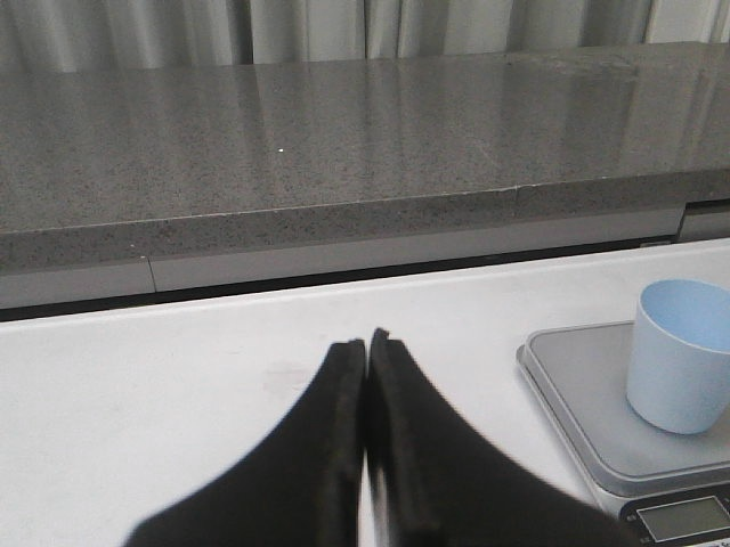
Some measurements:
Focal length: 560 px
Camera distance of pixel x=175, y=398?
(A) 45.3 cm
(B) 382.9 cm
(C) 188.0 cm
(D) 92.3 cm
(A) 45.3 cm
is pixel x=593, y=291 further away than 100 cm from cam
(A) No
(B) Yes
(A) No
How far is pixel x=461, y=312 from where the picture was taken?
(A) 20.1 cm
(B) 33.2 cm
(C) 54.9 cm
(C) 54.9 cm
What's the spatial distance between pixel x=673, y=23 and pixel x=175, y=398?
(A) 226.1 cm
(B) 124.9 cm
(B) 124.9 cm
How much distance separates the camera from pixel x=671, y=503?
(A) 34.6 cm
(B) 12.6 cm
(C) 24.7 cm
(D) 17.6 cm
(A) 34.6 cm
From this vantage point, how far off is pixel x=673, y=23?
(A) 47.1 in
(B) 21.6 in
(A) 47.1 in
